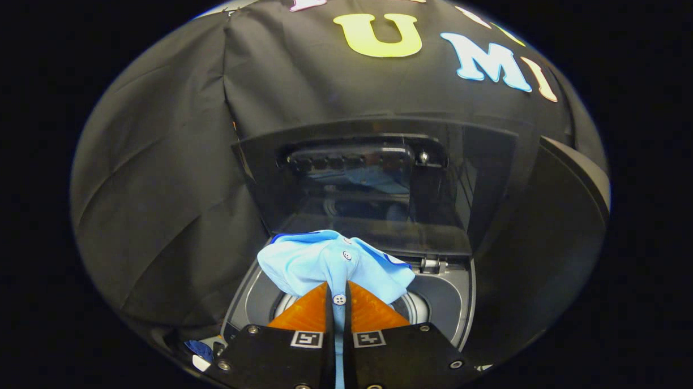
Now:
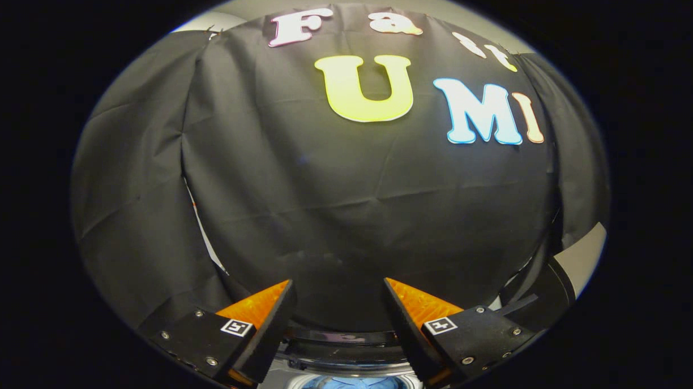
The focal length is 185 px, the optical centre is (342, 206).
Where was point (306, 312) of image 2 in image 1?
hidden
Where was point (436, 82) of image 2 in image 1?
[442, 34]
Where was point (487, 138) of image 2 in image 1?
[495, 80]
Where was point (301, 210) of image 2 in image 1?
[328, 122]
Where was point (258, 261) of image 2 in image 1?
hidden
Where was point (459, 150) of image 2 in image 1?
[469, 83]
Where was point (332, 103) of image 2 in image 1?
[351, 45]
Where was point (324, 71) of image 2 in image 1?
[342, 24]
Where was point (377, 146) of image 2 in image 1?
[392, 74]
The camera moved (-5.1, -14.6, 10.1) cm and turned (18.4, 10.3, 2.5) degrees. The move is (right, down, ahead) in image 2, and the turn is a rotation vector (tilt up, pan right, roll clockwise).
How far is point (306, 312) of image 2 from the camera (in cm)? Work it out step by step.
Same point in image 1: hidden, so can't triangulate
Estimated depth ≈ 67.0 cm
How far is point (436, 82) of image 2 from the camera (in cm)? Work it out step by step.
Same point in image 1: (442, 34)
Lens distortion: too large to triangulate
Estimated depth ≈ 44.0 cm
